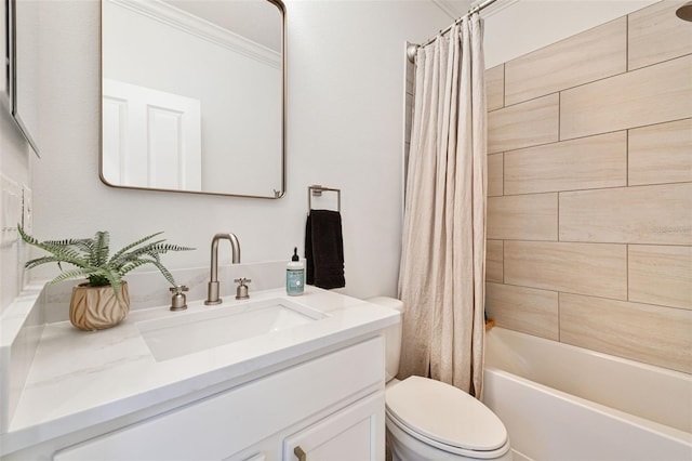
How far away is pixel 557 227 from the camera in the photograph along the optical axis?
1657 mm

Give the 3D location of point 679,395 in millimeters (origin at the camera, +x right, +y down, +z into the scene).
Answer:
(1440, 712, 1273)

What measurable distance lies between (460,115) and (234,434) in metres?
1.47

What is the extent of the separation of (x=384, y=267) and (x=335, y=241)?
1.46 ft

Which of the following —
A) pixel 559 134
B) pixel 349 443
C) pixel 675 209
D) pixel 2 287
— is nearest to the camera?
pixel 2 287

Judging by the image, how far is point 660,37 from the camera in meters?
1.37

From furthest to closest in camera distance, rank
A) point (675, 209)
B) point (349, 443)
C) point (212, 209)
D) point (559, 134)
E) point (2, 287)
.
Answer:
point (559, 134)
point (675, 209)
point (212, 209)
point (349, 443)
point (2, 287)

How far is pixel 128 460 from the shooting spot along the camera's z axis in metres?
0.45

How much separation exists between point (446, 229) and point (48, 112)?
58.6 inches

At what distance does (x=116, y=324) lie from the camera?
28.8 inches

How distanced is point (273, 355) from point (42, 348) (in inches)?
18.7

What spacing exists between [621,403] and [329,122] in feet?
6.23

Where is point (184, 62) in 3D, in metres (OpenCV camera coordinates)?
(-0.54, -0.56, 0.98)

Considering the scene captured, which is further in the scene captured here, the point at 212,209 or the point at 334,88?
the point at 334,88

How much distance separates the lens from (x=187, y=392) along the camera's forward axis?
0.50 metres

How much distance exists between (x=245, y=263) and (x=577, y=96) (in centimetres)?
190

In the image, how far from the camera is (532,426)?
1.20 meters

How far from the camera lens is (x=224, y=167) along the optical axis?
3.51 ft

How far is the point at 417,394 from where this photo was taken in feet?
3.93

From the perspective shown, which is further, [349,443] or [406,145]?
[406,145]

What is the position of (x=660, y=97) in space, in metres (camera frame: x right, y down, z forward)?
(1.45, -0.61, 1.37)

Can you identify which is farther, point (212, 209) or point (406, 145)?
point (406, 145)

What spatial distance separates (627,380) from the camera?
4.58ft
